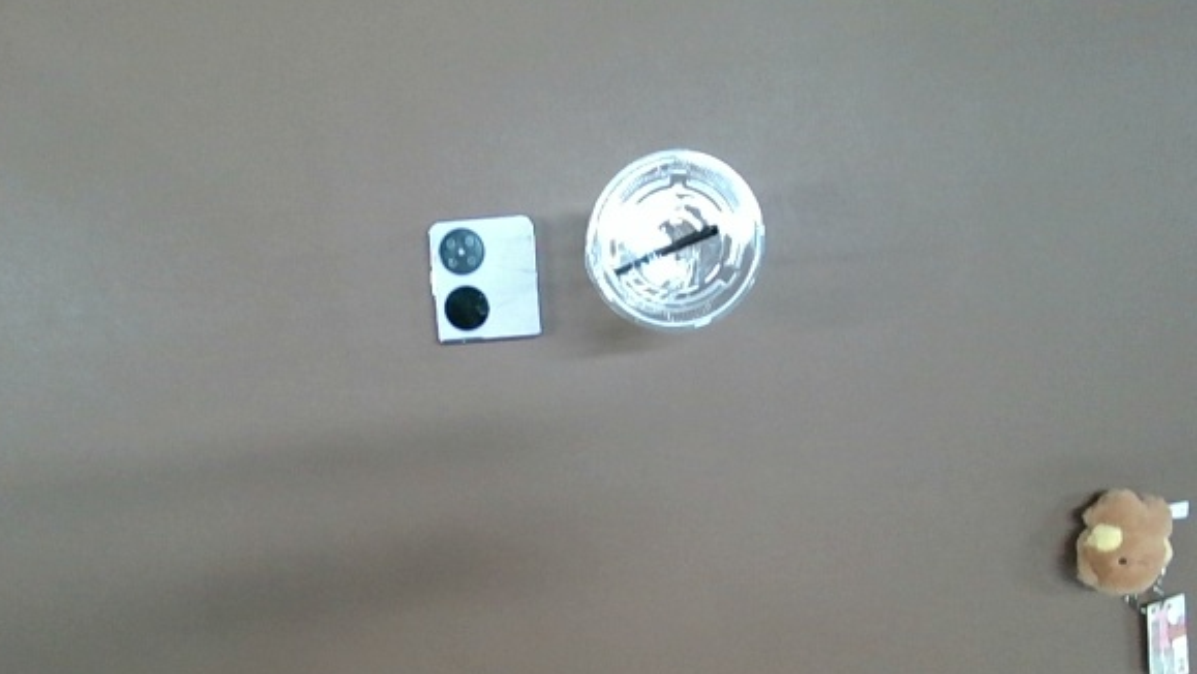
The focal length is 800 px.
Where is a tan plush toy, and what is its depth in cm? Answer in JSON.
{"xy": [1125, 553], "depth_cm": 57.8}
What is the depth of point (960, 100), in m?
0.556
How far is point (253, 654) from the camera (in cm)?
62.8
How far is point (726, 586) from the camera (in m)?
0.616
